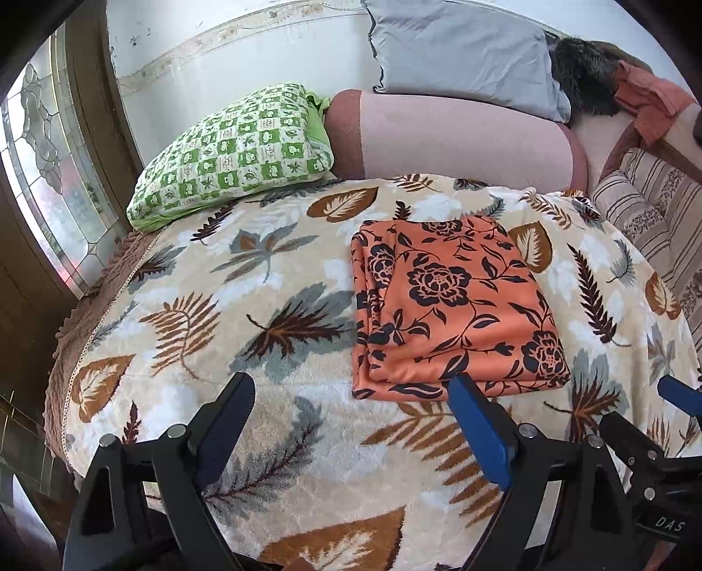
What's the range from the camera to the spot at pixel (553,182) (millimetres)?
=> 554 mm.
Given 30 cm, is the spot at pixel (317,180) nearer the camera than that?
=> No
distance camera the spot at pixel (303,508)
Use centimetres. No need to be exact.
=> About 18 cm.
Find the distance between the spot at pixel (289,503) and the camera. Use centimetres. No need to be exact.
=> Estimated at 19 cm.
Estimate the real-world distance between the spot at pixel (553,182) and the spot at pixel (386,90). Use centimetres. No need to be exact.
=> Estimated: 55 cm.
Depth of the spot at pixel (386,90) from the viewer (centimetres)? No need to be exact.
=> About 59 cm.
